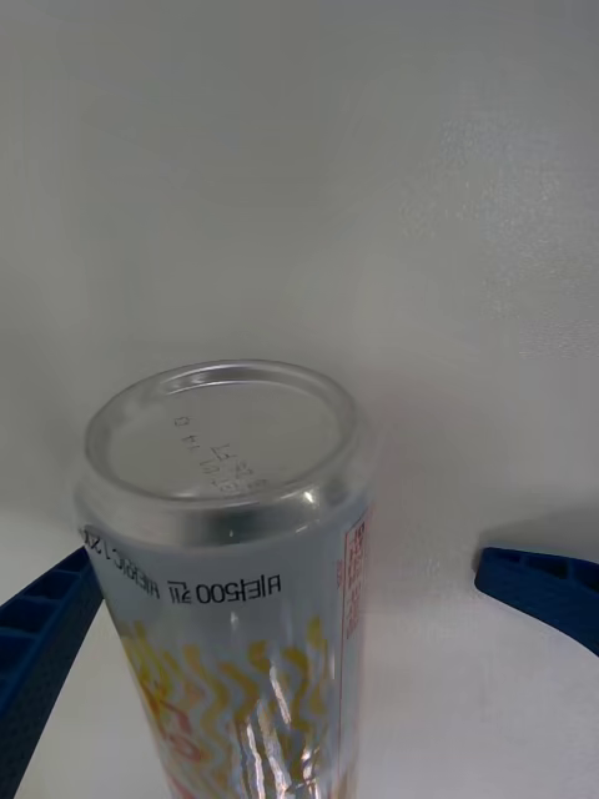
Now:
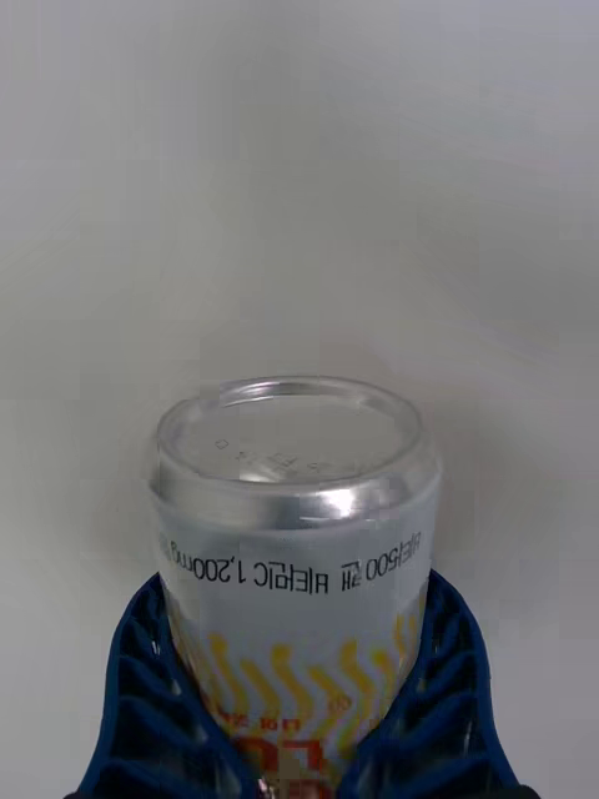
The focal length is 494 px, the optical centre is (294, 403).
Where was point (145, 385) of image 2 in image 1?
[43, 367]
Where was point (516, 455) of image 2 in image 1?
[448, 264]
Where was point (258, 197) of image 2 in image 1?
[21, 99]
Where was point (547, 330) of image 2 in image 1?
[410, 83]
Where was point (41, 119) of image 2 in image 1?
out of view
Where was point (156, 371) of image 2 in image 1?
[44, 348]
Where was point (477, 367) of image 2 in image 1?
[351, 177]
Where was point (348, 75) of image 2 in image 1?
out of view
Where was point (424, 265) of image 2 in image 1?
[229, 79]
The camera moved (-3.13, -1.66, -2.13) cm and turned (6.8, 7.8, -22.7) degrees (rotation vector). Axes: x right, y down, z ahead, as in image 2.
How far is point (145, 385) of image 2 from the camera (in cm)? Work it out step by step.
In image 1: (43, 367)
Lens distortion: small
With the camera's turn undone = (43, 367) rotated by (-6.8, -7.8, 22.7) degrees = (-17, 310)
Disparity in x = -17 - 145 = -162 px
Pixels from centre = -17 - 294 = -311 px
Depth = (focal length × move right - pixels from centre × move ahead) / disparity = (494 × (-3.13) - (-311) × (-2.13)) / (-162) = (-1546.22 - 662.43) / (-162) = -2208.65 / (-162) = 13.6 cm
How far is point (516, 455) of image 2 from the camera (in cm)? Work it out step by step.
In image 1: (448, 264)
Lens distortion: small
With the camera's turn undone = (448, 264) rotated by (-6.8, -7.8, 22.7) degrees = (404, 381)
Disparity in x = 404 - 516 = -112 px
Pixels from centre = 404 - 294 = 110 px
Depth = (focal length × move right - pixels from centre × move ahead) / disparity = (494 × (-3.13) - 110 × (-2.13)) / (-112) = (-1546.22 - (-234.3)) / (-112) = -1311.92 / (-112) = 11.7 cm
